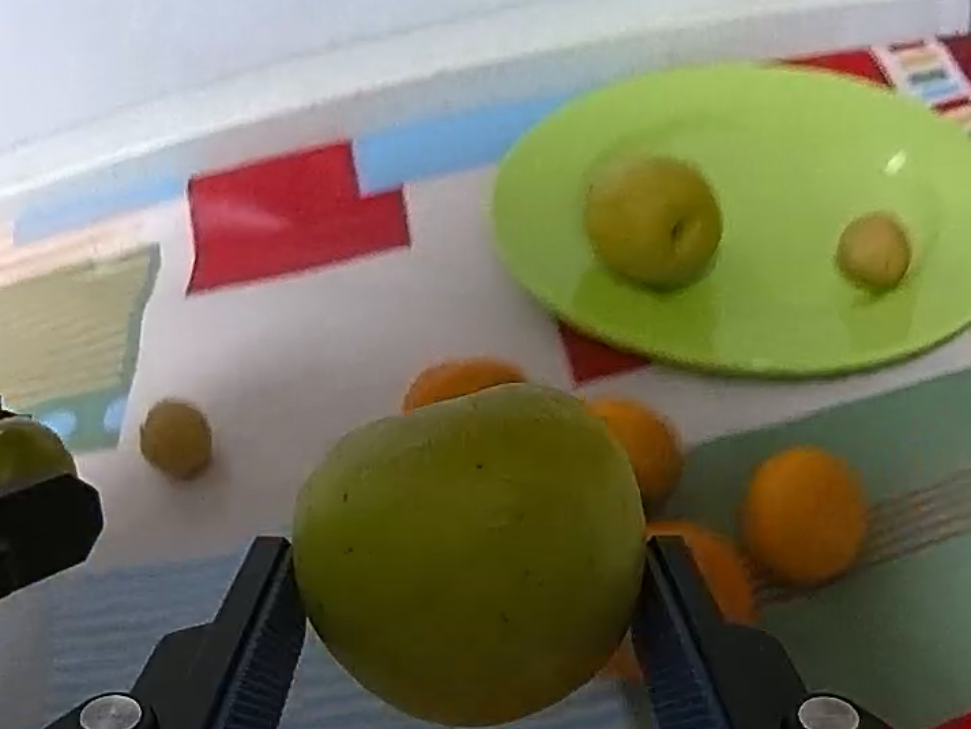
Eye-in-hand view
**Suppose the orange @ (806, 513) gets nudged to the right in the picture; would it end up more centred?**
no

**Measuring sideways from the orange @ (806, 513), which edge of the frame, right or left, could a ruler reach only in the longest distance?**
left

